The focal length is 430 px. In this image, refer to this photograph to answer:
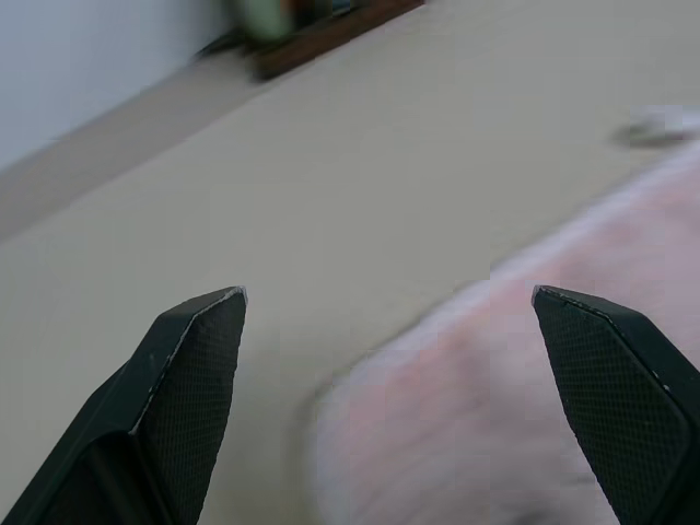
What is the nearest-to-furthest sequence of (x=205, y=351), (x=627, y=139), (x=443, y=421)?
(x=205, y=351) < (x=443, y=421) < (x=627, y=139)

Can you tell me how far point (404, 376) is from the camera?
159 mm

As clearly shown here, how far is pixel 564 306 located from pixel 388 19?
40.9cm

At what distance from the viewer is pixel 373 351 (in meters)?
0.170

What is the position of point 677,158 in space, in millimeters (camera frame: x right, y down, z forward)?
(141, -46, 184)

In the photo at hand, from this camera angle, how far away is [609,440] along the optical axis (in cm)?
7.3

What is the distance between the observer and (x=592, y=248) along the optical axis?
0.169 m

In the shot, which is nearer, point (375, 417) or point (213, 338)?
point (213, 338)

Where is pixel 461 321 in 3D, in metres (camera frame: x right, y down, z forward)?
(0.043, 0.022, 0.168)

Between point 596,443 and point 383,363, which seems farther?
point 383,363

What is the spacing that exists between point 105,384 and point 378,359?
0.382ft

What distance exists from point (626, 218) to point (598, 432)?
126 millimetres

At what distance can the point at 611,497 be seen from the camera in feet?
0.239

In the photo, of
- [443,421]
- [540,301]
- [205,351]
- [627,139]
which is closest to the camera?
[205,351]

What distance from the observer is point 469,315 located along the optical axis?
0.553 ft

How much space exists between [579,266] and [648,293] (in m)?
0.025

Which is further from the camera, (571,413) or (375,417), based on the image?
(375,417)

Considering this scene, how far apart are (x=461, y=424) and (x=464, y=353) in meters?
0.027

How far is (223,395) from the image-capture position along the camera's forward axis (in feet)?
0.277

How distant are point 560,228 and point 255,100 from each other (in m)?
0.310

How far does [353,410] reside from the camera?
0.507 ft

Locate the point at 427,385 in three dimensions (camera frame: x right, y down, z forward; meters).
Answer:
(0.027, 0.043, 0.154)

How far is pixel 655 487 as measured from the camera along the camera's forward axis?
6.2cm
